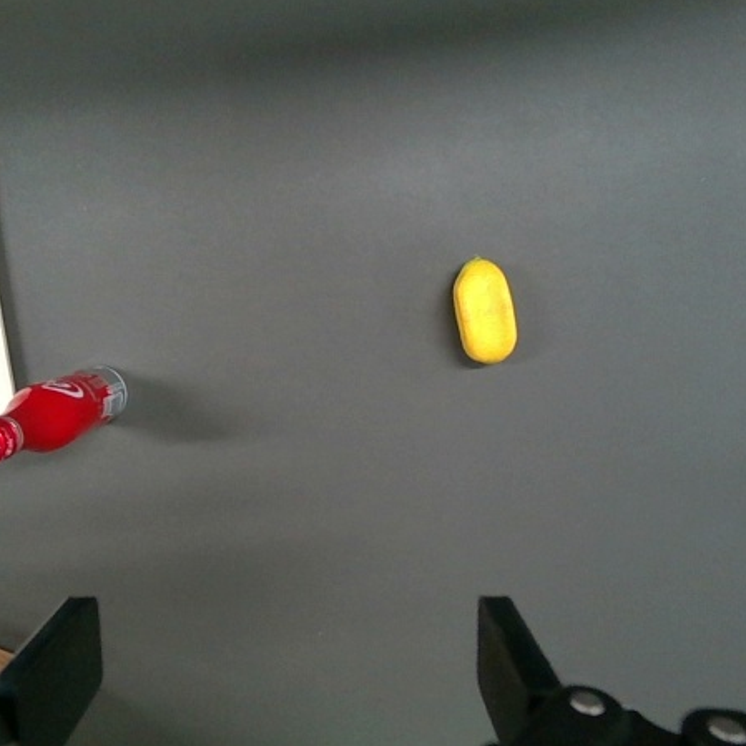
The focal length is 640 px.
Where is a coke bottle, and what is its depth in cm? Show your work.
Location: (50, 412)
Edges: (37, 385), (55, 449)
Apparent size = √((55 − 37)² + (449 − 385)²) = 66 px
True size ≈ 4.9 cm
Distance from the camera = focal length × true size / apparent size = 640 × 4.9 / 66 = 47.5 cm
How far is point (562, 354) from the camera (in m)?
0.562
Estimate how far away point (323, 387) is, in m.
0.570
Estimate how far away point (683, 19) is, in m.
0.519
